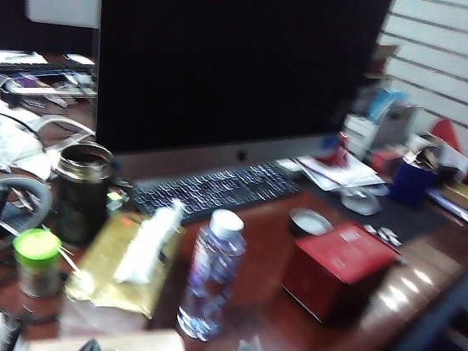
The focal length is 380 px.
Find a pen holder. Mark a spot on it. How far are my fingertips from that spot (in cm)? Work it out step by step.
Where the fingertips would meet: at (167, 350), depth ≈ 9.6 cm
Pen holder: at (412, 180), depth ≈ 97.4 cm
Ahead = object depth − fingertip depth = 97.4 − 9.6 = 87.8 cm
Right of the fingertips ≈ 53.9 cm
Down from the fingertips ≈ -8.8 cm
Distance = √(ahead² + right² + down²) = √(87.8² + 53.9² + (-8.8)²) = 103.4 cm
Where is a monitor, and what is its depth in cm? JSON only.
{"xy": [210, 83], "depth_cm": 67.5}
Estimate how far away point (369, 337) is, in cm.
58.2
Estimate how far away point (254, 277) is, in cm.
64.6
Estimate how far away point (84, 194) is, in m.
0.562
